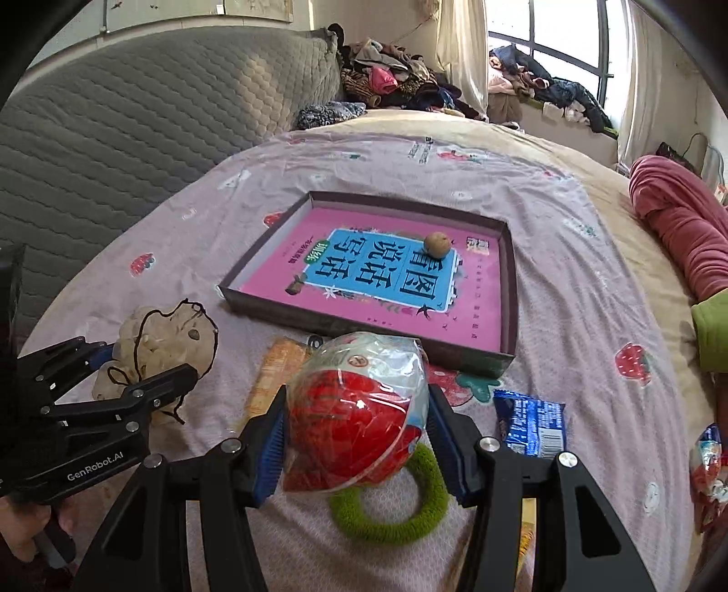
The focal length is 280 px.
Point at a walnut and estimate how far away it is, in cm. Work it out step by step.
Position in the image: (438, 244)
Opposite edges: (423, 241), (450, 250)
Apparent size = √((450 - 423)² + (250 - 241)²) = 28 px
Actual size ≈ 3.3 cm
Distance = focal length · actual size / apparent size = 280 · 3.3 / 28 = 33.0 cm
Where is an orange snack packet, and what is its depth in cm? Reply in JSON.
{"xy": [273, 378], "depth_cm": 20.8}
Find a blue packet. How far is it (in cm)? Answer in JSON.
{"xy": [530, 421], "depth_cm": 17.4}
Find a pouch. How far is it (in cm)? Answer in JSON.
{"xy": [169, 337], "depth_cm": 15.4}
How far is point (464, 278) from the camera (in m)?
0.305
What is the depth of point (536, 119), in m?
1.658
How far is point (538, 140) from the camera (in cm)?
93.8
